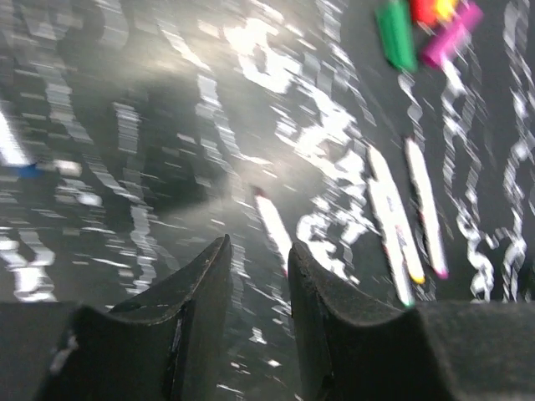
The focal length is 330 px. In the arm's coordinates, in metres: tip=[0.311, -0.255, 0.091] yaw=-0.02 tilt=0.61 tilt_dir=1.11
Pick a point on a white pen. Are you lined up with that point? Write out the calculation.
White pen: pixel (415, 158)
Spot straight below the gripper: (226, 195)
Gap right in the picture ≈ 0.141 m
Gap up in the picture ≈ 0.020 m
Picture right, in the arm's axes = (cos(yaw), sin(yaw)) = (cos(-0.02), sin(-0.02)) = (1.000, -0.020)
Picture up, in the arm's axes = (-sin(yaw), cos(yaw)) = (0.020, 1.000)
Move = gap right · picture right + gap up · picture up = 0.141 · (1.000, -0.020) + 0.020 · (0.020, 1.000) = (0.141, 0.017) m
Goal = tip + move = (0.311, -0.255) + (0.141, 0.017) = (0.452, -0.238) m
Distance to move = √(0.141² + 0.017²) = 0.142 m
Lined up (within 0.02 m)? 0.142 ≥ 0.02, so no
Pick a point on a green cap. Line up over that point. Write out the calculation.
Green cap: pixel (393, 16)
Spot straight below the gripper: (226, 195)
Gap right in the picture ≈ 0.106 m
Gap up in the picture ≈ 0.111 m
Picture right, in the arm's axes = (cos(yaw), sin(yaw)) = (cos(-0.02), sin(-0.02)) = (1.000, -0.020)
Picture up, in the arm's axes = (-sin(yaw), cos(yaw)) = (0.020, 1.000)
Move = gap right · picture right + gap up · picture up = 0.106 · (1.000, -0.020) + 0.111 · (0.020, 1.000) = (0.108, 0.109) m
Goal = tip + move = (0.311, -0.255) + (0.108, 0.109) = (0.419, -0.146) m
Distance to move = √(0.108² + 0.109²) = 0.153 m
Lined up before the move (within 0.02 m)? 0.153 ≥ 0.02, so no
